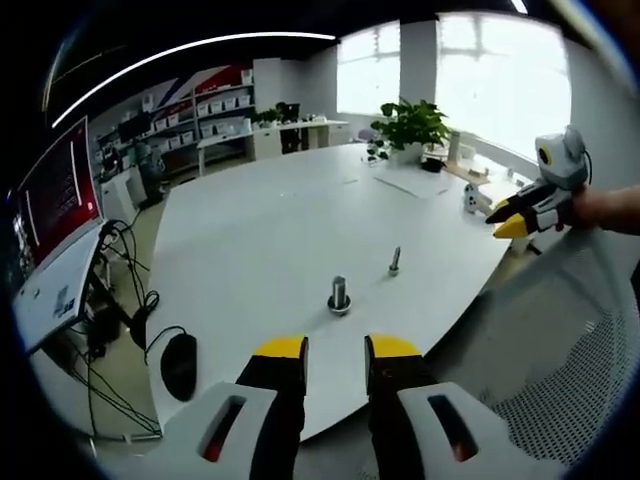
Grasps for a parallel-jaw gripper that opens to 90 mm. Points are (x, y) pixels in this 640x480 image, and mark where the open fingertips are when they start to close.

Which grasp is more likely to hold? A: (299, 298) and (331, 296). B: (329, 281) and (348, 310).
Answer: B

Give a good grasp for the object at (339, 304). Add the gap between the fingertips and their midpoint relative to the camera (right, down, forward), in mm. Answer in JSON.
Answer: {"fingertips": [[325, 294], [352, 297]], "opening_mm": 39, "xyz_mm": [8, 78, 307]}

